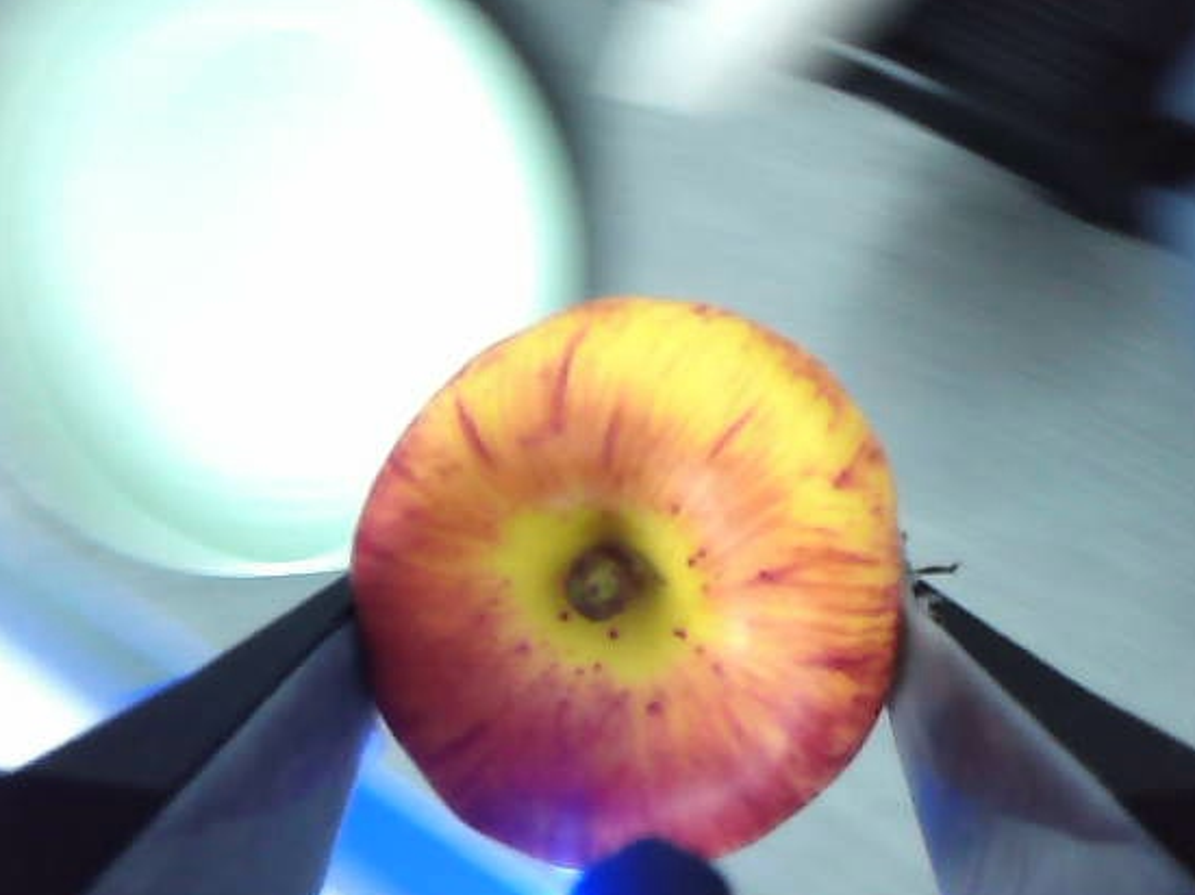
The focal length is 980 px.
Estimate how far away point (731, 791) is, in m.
0.11
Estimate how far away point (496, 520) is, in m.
0.11
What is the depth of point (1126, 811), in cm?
7.7
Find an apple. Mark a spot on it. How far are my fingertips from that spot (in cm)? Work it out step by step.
Where the fingertips would meet: pixel (635, 592), depth: about 13.4 cm
Apple: pixel (626, 570), depth: about 11.1 cm
Forward = object depth - fingertip depth = 11.1 - 13.4 = -2.3 cm
Right of the fingertips: about -0.1 cm
Down from the fingertips: about -0.7 cm
Straight-line distance = sqrt(forward^2 + right^2 + down^2) = sqrt((-2.3)^2 + (-0.1)^2 + (-0.7)^2) = 2.4 cm
